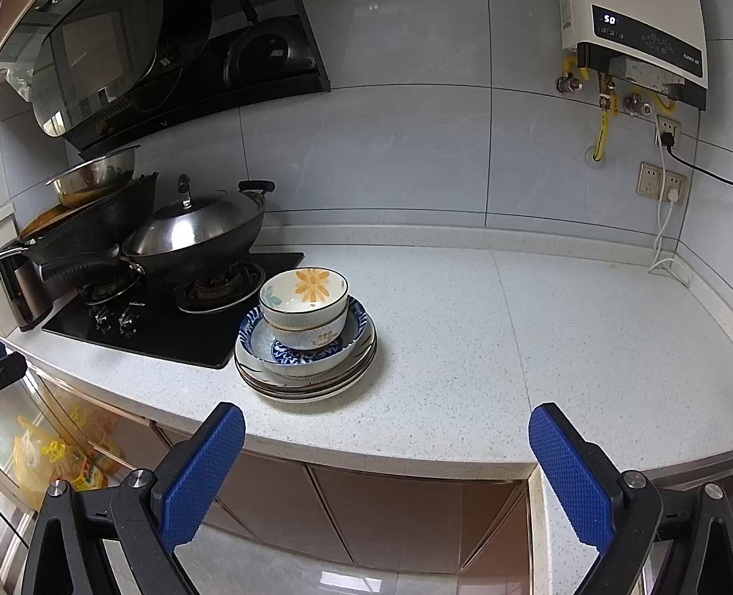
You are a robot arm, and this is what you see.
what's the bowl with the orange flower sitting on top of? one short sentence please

it's stacked on top of other bowls and plates.

Which of the point at (499,517) and the point at (145,366) is at the front, depth-wise? Answer in a sentence.

Checking the point at (499,517) against the point at (145,366), the one with less depth is the point at (499,517).

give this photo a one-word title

kitchen

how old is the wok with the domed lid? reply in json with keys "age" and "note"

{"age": null, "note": "can't tell the wok's age from a photo"}

how far away is the point at (424,426) from the countertop at (491,335)
Answer in a sentence.

The straight-line distance between the countertop at (491,335) and the point at (424,426) is 206mm.

